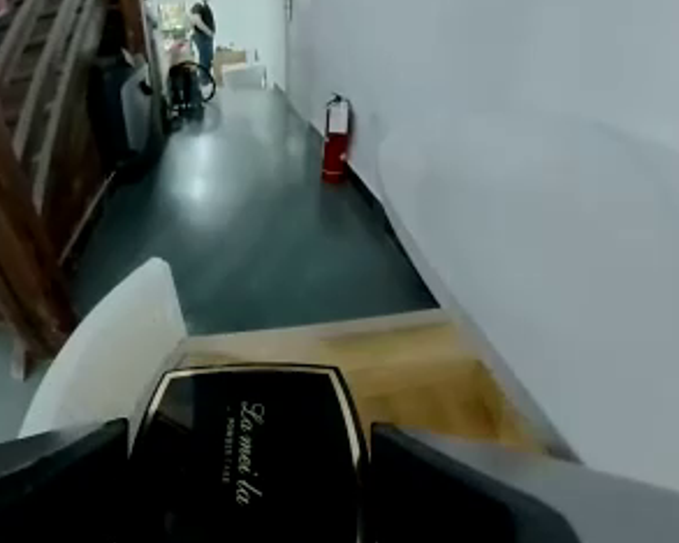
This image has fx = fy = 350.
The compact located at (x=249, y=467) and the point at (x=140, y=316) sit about 142 millimetres from each other.
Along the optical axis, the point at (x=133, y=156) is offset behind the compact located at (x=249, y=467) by 1738 millimetres.
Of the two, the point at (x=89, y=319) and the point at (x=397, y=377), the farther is the point at (x=397, y=377).
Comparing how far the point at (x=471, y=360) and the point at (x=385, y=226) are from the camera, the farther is the point at (x=385, y=226).
